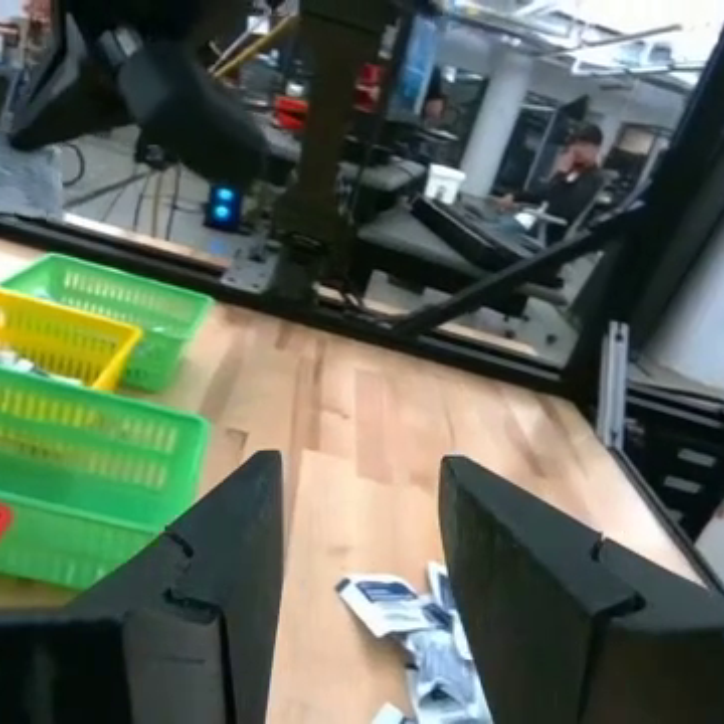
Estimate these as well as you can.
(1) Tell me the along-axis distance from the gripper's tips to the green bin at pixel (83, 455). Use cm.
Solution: 26.6 cm.
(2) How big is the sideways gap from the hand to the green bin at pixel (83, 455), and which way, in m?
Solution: 0.152 m left.
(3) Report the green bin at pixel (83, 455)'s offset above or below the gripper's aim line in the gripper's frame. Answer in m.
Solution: 0.134 m down.
